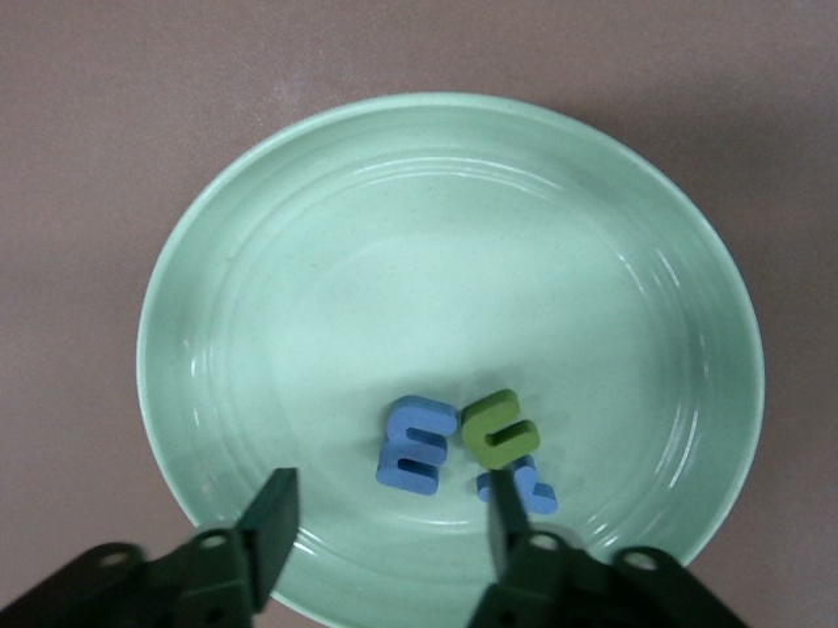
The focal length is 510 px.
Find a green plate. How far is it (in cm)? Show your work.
Position in the image: (447, 247)
Edge pixels: (149, 439), (737, 270)
Span in the image = √((737 - 149)² + (439 - 270)²) = 612 px
Real span ≈ 19.3 cm
Distance = focal length · real span / span in the image = 510 · 19.3 / 612 = 16.1 cm
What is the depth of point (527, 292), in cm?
17.0
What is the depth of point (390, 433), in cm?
18.7
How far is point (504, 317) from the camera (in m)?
0.17
